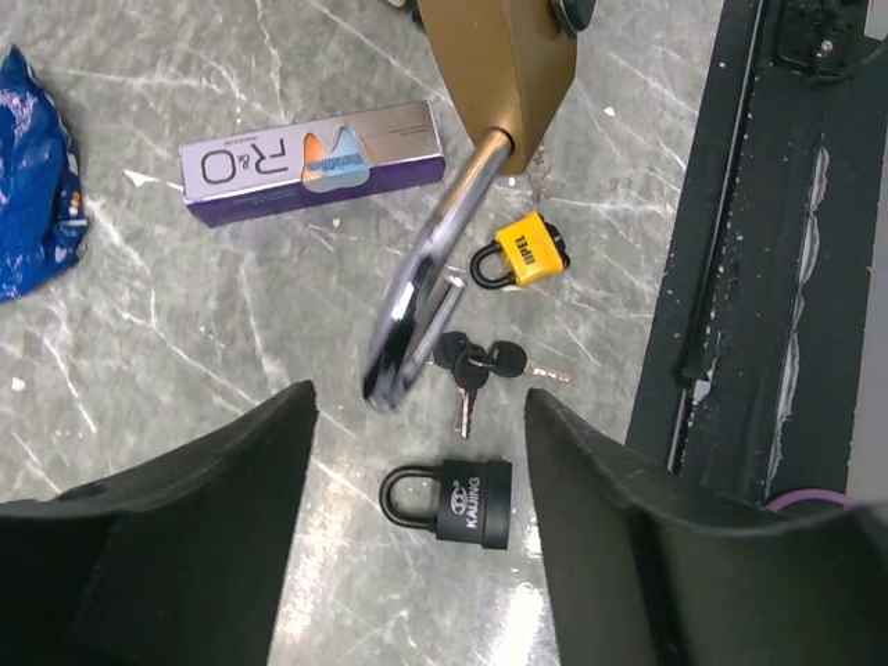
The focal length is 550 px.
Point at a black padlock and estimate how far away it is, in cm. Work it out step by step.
Position in the image: (473, 514)
Opposite edges: (380, 505), (509, 505)
Apparent size = 509 − 380 = 129 px
True size ≈ 8.6 cm
Depth = focal length × true size ÷ apparent size = 550 × 8.6 ÷ 129 = 36.7 cm
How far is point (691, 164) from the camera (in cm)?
44.7
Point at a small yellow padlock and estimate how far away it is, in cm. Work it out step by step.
Position in the image: (532, 249)
Opposite edges: (475, 281), (559, 235)
Apparent size = √((559 − 475)² + (281 − 235)²) = 96 px
True size ≈ 7.0 cm
Depth = focal length × true size ÷ apparent size = 550 × 7.0 ÷ 96 = 40.1 cm
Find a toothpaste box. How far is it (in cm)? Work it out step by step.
Position in the image: (267, 172)
Opposite edges: (183, 189), (437, 137)
Apparent size = √((437 − 183)² + (189 − 137)²) = 259 px
True size ≈ 18.5 cm
Depth = focal length × true size ÷ apparent size = 550 × 18.5 ÷ 259 = 39.3 cm
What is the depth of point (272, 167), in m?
0.39
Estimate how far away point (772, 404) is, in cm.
39.6
